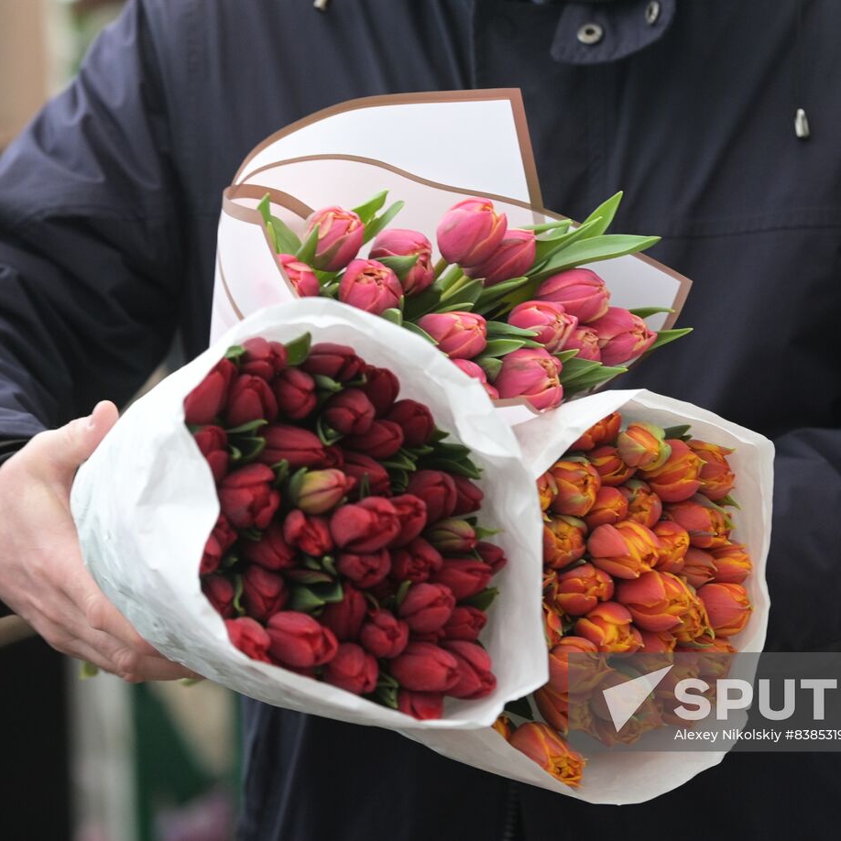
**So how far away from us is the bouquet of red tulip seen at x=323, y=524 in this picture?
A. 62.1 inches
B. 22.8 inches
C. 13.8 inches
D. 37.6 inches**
D.

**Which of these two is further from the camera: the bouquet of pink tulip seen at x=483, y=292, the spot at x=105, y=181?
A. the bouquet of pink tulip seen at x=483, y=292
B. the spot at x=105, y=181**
B.

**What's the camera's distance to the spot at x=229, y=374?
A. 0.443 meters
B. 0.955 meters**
B.

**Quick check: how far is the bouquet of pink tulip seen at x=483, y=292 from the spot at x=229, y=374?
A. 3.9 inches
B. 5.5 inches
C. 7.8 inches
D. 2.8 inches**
C.

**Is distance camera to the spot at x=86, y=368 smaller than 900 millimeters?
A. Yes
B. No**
B.

